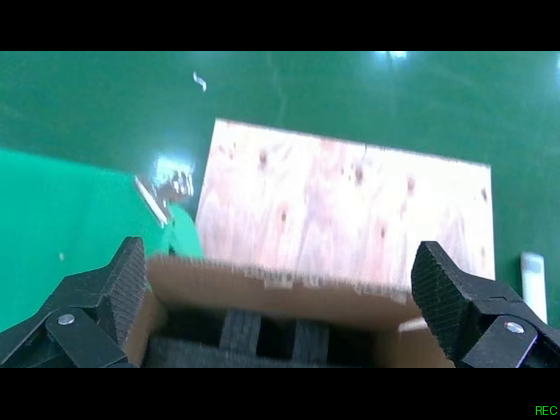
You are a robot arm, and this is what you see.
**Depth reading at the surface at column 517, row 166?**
~62.3 centimetres

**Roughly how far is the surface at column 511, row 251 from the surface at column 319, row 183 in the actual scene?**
~27.5 centimetres

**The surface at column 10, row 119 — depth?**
~55.5 centimetres

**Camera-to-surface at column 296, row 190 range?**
~56.6 centimetres

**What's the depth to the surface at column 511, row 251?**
~58.4 centimetres

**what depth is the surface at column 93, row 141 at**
~55.9 centimetres

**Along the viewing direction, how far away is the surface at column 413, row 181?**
~59.3 centimetres

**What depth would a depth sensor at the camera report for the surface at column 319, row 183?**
~57.3 centimetres

